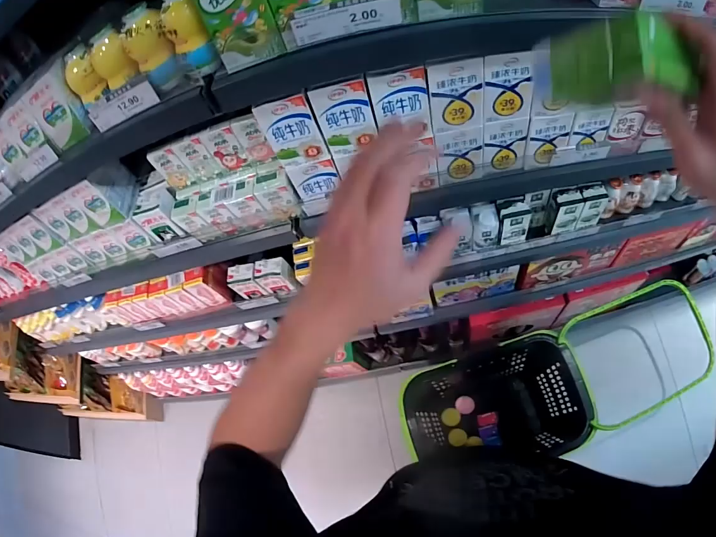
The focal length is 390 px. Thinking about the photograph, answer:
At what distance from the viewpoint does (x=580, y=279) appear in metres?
0.94

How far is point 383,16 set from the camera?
0.30 meters

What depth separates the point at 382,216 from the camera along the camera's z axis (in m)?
0.25

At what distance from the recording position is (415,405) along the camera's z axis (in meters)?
1.08

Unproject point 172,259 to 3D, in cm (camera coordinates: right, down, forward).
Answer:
(-36.8, -1.2, 70.3)

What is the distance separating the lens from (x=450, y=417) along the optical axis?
122.2cm

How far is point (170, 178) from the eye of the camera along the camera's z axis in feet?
1.72

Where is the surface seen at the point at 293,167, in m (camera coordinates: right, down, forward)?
(-0.088, -0.128, 0.494)

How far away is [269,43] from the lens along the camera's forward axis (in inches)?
12.58

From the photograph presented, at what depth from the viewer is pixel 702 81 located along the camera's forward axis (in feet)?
0.47

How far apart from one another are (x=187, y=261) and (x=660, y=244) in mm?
1181

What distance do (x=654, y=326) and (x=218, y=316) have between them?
1.51 meters

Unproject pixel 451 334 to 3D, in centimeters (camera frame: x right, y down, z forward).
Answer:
(28.0, 20.2, 114.9)

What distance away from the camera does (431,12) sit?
302mm
